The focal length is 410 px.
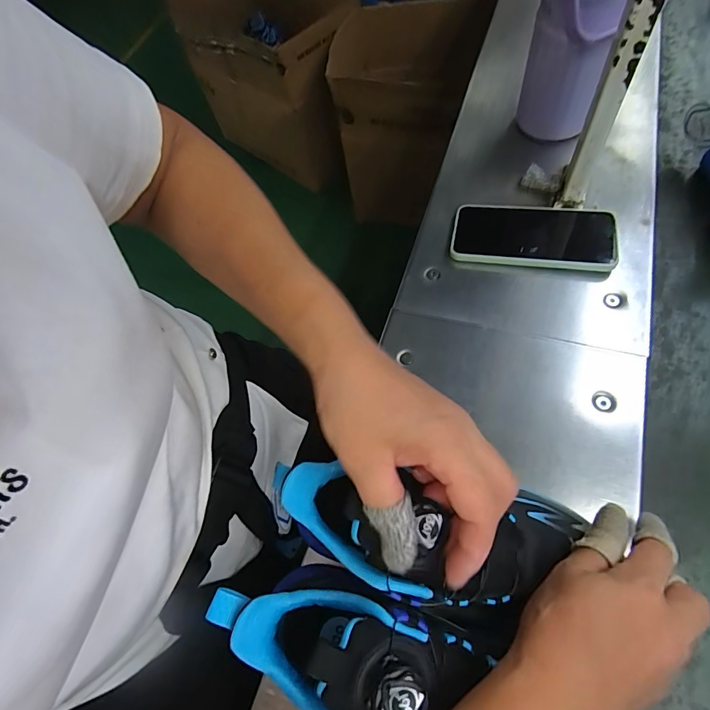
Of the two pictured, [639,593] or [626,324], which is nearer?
[639,593]

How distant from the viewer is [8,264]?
0.142m

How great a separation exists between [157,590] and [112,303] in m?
0.186

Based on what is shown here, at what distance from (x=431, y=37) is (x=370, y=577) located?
1372 millimetres

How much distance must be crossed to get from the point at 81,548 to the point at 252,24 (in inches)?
72.13

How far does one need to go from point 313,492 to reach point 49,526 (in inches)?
5.46

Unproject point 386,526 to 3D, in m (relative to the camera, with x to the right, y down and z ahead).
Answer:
(0.016, 0.086, 0.205)

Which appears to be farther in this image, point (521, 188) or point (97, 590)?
point (521, 188)

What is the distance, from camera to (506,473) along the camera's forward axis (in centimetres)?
21.5

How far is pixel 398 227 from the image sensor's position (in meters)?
1.375

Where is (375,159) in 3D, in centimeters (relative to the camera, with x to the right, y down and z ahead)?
(6.1, -57.0, 119.4)

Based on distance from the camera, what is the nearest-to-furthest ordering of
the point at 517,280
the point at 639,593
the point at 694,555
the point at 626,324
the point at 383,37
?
the point at 639,593
the point at 694,555
the point at 626,324
the point at 517,280
the point at 383,37

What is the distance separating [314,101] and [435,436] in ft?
4.371

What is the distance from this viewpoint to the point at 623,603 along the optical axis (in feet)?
0.693

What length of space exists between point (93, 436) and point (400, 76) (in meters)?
1.405

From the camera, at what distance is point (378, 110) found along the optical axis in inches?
41.43

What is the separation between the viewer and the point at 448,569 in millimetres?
208

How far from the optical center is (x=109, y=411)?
176 mm

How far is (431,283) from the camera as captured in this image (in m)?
0.444

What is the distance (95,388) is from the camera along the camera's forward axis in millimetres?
171

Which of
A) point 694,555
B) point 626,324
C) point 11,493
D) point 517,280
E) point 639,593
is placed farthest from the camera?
point 517,280

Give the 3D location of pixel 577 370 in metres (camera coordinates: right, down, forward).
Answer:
(0.203, 0.014, 0.371)

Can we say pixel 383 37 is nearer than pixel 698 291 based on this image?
No
